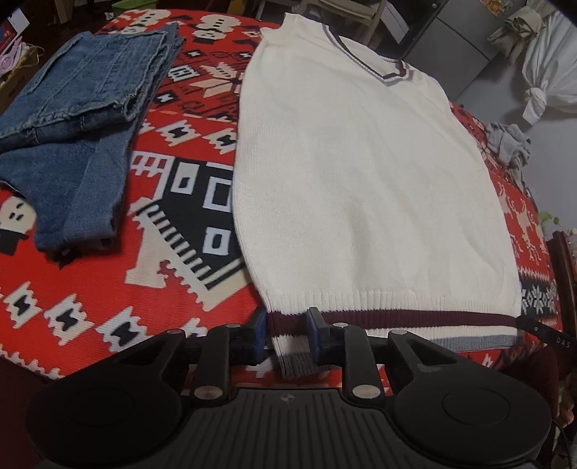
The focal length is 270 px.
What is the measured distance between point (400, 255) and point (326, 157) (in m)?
0.110

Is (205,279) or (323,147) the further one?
(323,147)

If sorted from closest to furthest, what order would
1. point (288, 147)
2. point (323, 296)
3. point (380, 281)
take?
point (323, 296) → point (380, 281) → point (288, 147)

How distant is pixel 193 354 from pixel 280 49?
37.1 cm

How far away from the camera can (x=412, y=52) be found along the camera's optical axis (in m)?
1.137

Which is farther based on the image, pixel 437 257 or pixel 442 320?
pixel 437 257

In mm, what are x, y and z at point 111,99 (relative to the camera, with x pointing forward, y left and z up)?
(148, 135, 116)

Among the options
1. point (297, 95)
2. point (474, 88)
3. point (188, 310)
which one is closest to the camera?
point (188, 310)

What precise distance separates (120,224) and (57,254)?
0.179 ft

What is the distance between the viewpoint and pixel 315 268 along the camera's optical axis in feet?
0.618

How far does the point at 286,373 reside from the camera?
153 millimetres

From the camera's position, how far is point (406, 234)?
0.232 metres

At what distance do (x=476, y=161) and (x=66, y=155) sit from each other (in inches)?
21.55

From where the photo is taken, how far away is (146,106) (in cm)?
19.9

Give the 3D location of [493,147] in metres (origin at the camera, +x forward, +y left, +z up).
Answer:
(0.444, -0.462, 0.235)

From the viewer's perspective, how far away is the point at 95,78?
0.165m

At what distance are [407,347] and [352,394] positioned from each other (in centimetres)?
3.5

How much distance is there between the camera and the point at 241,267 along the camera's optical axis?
0.590ft

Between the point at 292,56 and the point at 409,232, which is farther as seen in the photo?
the point at 292,56

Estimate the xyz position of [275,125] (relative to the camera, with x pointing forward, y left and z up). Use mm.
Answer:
(228, 12, 115)

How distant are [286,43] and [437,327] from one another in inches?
15.78

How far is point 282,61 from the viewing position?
28.1 cm

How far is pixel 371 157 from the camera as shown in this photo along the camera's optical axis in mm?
258
